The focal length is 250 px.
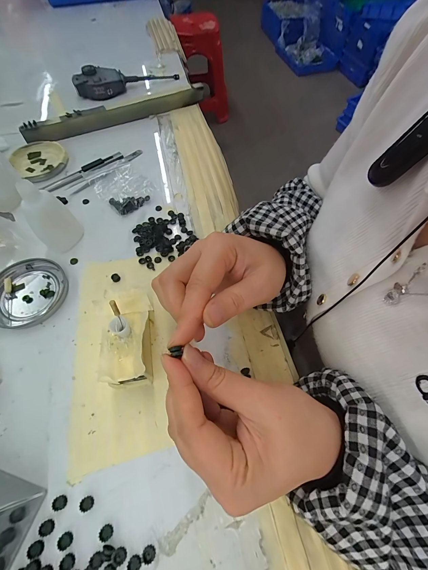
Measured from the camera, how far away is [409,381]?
0.154 m

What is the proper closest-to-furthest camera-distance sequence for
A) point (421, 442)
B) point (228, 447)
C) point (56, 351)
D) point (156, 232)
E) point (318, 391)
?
point (228, 447), point (421, 442), point (318, 391), point (56, 351), point (156, 232)

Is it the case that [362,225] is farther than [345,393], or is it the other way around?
[362,225]

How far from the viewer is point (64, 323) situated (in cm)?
25.5

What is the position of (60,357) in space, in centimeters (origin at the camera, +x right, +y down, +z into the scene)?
(-14.5, 6.8, 24.0)

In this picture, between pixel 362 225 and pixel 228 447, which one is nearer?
pixel 228 447

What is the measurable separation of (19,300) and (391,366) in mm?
339

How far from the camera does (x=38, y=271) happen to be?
28.4 cm

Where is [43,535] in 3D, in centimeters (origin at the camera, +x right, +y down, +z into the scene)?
(-11.8, 17.4, 17.6)

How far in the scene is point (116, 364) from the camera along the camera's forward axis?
0.204m

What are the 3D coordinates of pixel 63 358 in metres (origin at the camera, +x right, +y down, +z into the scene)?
(-0.142, 0.069, 0.239)

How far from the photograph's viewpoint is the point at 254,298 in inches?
7.13

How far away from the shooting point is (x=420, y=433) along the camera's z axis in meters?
0.158

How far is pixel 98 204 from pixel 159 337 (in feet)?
0.678

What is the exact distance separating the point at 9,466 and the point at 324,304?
0.932 ft

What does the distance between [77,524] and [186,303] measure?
7.03 inches

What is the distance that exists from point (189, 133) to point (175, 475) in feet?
1.461

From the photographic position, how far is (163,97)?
1.376 feet

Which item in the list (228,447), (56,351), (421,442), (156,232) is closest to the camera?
(228,447)

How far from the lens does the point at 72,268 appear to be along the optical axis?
0.942 ft

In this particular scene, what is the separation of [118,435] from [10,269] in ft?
0.701

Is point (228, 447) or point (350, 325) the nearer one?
point (228, 447)

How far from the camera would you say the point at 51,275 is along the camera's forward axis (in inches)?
11.06
